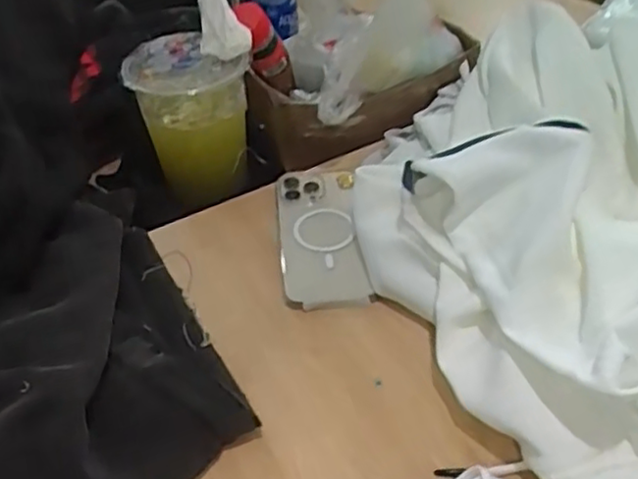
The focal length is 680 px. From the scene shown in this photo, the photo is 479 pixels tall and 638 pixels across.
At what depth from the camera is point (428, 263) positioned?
1.659ft

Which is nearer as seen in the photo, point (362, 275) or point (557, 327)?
point (557, 327)

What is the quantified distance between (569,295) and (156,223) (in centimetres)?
35.6

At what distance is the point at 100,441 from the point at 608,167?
0.44 m

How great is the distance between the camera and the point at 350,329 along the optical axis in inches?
20.37

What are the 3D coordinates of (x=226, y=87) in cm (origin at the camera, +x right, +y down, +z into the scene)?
(-8.5, -13.9, 62.5)

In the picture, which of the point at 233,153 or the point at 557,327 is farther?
the point at 233,153

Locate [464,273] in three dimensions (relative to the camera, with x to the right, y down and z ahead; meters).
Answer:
(0.104, 0.024, 0.484)

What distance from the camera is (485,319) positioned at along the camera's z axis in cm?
46.6

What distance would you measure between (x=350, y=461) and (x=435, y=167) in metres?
0.22

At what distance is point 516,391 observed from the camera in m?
0.42

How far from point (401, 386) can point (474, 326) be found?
0.215ft

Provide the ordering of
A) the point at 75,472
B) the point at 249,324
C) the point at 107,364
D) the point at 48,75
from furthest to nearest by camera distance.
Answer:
the point at 48,75 → the point at 249,324 → the point at 107,364 → the point at 75,472

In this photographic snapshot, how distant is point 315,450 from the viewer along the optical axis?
0.44 metres

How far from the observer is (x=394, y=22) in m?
0.61

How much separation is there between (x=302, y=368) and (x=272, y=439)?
0.199 feet

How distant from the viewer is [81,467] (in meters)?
0.40

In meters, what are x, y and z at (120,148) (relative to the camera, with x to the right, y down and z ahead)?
(-0.213, -0.097, 0.730)

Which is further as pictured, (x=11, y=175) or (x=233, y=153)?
(x=233, y=153)

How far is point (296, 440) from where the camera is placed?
45.1 cm

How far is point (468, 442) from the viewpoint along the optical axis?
1.436ft

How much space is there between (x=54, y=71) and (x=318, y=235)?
28.3 cm

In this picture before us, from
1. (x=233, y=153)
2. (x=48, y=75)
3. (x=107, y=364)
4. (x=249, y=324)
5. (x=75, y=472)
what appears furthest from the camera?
(x=233, y=153)
